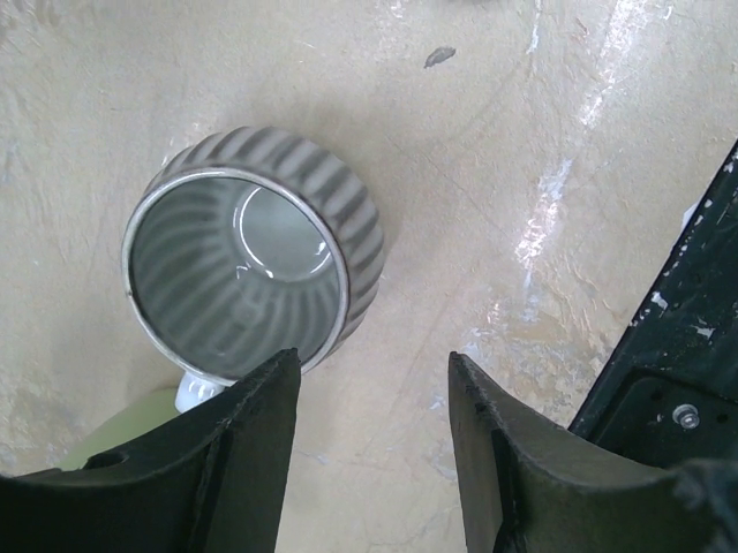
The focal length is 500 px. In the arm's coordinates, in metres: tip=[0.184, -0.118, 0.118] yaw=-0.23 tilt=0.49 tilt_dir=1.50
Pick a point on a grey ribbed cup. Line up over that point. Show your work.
Grey ribbed cup: pixel (254, 258)
Where the gripper would land: (400, 251)
Error right in the image: about -0.075 m
Error up in the image: about -0.005 m
Image right, in the arm's axes = (cos(yaw), sin(yaw)) = (cos(-0.23), sin(-0.23)) = (0.974, -0.228)
Image up, in the arm's axes = (-sin(yaw), cos(yaw)) = (0.228, 0.974)
Move = error right * image right + error up * image up = -0.075 * (0.974, -0.228) + (-0.005) * (0.228, 0.974) = (-0.074, 0.012) m
Target = tip + move = (0.184, -0.118) + (-0.074, 0.012) = (0.110, -0.106) m
Distance to move = sqrt((-0.074)^2 + 0.012^2) = 0.075 m
Lined up to begin with (within 0.02 m)? 0.075 >= 0.02, so no
